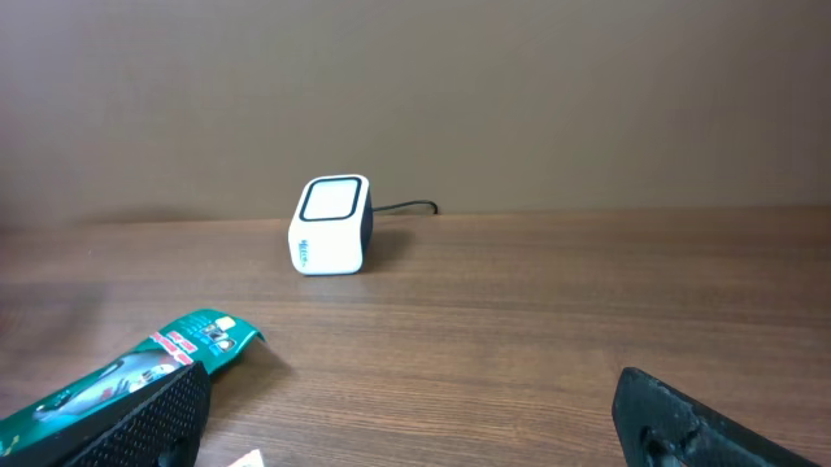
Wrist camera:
Would the teal packet at x=205, y=337 be cut away before the middle if you cropped the photo bit by bit from its left side?
[A] no
[B] yes
[B] yes
If the teal packet at x=205, y=337 were shoved sideways into the white barcode scanner, which side of the teal packet at x=205, y=337 would take the hit, left or right, as the camera sees it?
[A] left
[B] right
[B] right
Would a small leftward shift of the gripper, as seen by the wrist camera, take it away from or toward the white barcode scanner?
[A] toward
[B] away from
[A] toward
